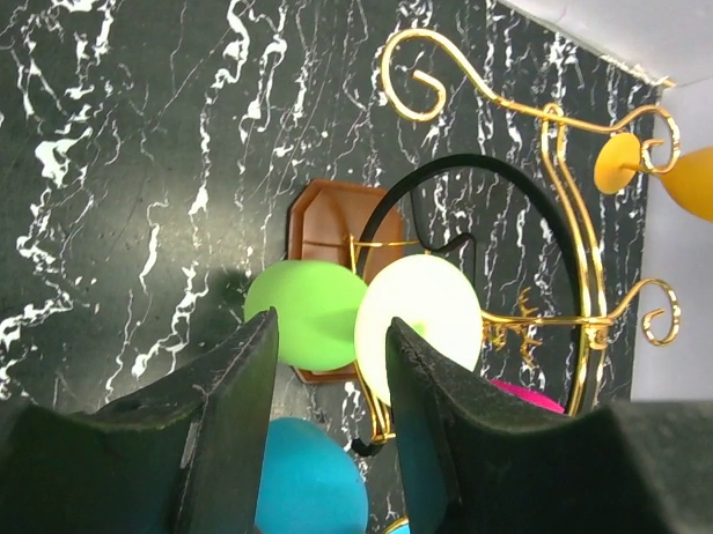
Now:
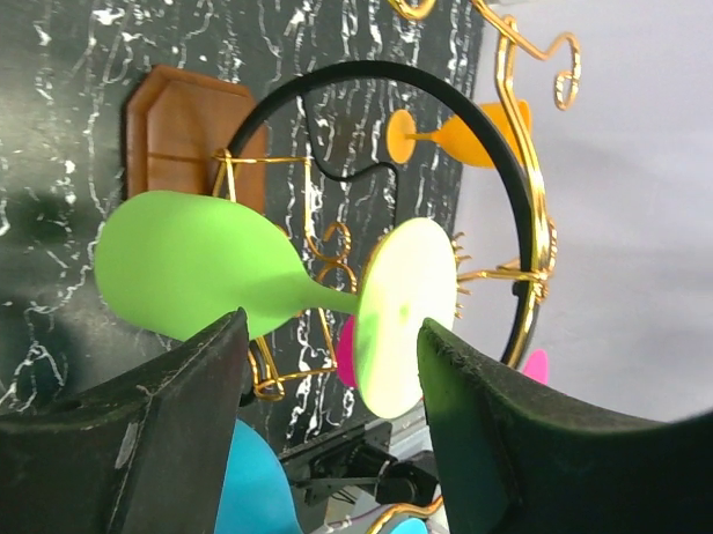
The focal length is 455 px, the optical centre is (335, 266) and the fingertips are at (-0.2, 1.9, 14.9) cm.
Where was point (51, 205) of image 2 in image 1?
[235, 277]
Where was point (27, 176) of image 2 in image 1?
[222, 257]
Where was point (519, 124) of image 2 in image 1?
[564, 189]
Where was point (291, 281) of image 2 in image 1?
[343, 315]
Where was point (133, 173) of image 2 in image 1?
[291, 255]
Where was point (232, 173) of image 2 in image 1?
[354, 253]
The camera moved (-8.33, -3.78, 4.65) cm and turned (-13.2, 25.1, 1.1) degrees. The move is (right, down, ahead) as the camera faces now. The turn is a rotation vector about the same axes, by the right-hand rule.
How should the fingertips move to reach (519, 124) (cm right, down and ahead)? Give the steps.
Match in image 1: (564, 189)
Lens distortion: small
With the camera's turn undone = (564, 189) rotated by (13.2, -25.1, -1.1) degrees = (352, 86)
Parallax in x = 352 - 519 = -167 px
Pixels from centre = 352 - 335 = 17 px
Depth = (focal length × move right - pixels from centre × move ahead) / parallax = (455 × (-8.33) - 17 × 4.65) / (-167) = (-3790.15 - 79.05) / (-167) = -3869.2 / (-167) = 23.2 cm
Right of the camera = (x - centre x) × depth / focal length = (519 - 335) × 23.2 / 455 = 9.4 cm
Down from the camera = (y - centre y) × depth / focal length = (124 - 266) × 23.2 / 455 = -7.2 cm
Offset = (right, down, depth) - fingertips = (9.4, -7.2, 23.2) - (-0.2, 1.9, 14.9) = (9.6, -9.1, 8.3) cm
Would closing now pinch that exact spot? no
